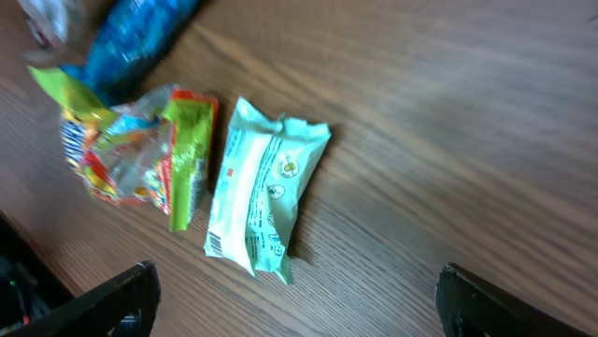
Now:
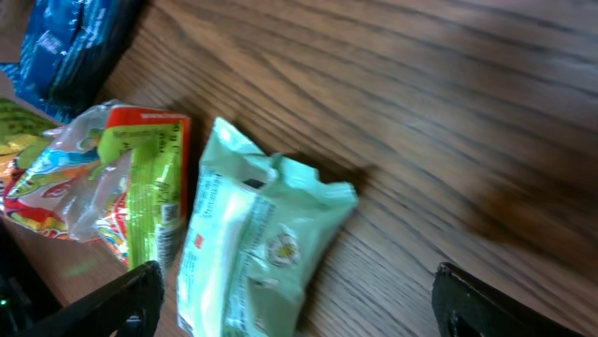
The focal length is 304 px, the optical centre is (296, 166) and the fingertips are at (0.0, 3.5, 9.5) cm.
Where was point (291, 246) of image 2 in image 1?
[292, 164]
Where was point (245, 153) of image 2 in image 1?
[258, 121]
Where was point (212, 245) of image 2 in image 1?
[240, 172]
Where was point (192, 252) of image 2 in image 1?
[224, 180]
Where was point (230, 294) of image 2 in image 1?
[252, 200]
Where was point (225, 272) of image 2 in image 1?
[250, 184]
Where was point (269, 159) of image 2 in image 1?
[274, 121]
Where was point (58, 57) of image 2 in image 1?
[119, 58]
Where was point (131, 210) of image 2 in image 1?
[175, 161]
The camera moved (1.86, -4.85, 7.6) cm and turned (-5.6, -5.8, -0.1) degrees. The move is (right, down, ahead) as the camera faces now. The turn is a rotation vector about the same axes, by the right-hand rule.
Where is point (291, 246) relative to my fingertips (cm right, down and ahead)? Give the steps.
Match in image 1: (292, 164)
Lens distortion: small
Without the rotation = (292, 164) rotated by (5.6, 5.8, 0.1) degrees = (323, 134)
Disparity in y = 134 - 246 = -112 px
Pixels from centre = 134 - 166 = -32 px
Depth = (focal length * move down - pixels from centre * move ahead) / disparity = (304 * (-4.85) - (-32) * 7.6) / (-112) = (-1474.4 - (-243.2)) / (-112) = -1231.2 / (-112) = 11.0 cm
Right of the camera = (x - centre x) * depth / focal length = (291 - 296) * 11.0 / 304 = -0.2 cm
Down from the camera = (y - centre y) * depth / focal length = (246 - 166) * 11.0 / 304 = 2.9 cm
From the fingertips = (right, down, depth) - fingertips = (-0.2, 2.9, 11.0) - (0.0, 3.5, 9.5) = (-0.2, -0.6, 1.5) cm
Between the fingers? no
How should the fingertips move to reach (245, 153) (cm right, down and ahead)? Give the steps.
Match in image 1: (258, 121)
Lens distortion: small
Without the rotation = (258, 121) rotated by (5.6, 5.8, 0.1) degrees = (289, 90)
Disparity in y = 90 - 153 = -63 px
Pixels from centre = 90 - 166 = -76 px
Depth = (focal length * move down - pixels from centre * move ahead) / disparity = (304 * (-4.85) - (-76) * 7.6) / (-63) = (-1474.4 - (-577.6)) / (-63) = -896.8 / (-63) = 14.2 cm
Right of the camera = (x - centre x) * depth / focal length = (245 - 296) * 14.2 / 304 = -2.4 cm
Down from the camera = (y - centre y) * depth / focal length = (153 - 166) * 14.2 / 304 = -0.6 cm
From the fingertips = (right, down, depth) - fingertips = (-2.4, -0.6, 14.2) - (0.0, 3.5, 9.5) = (-2.4, -4.1, 4.7) cm
Between the fingers? no
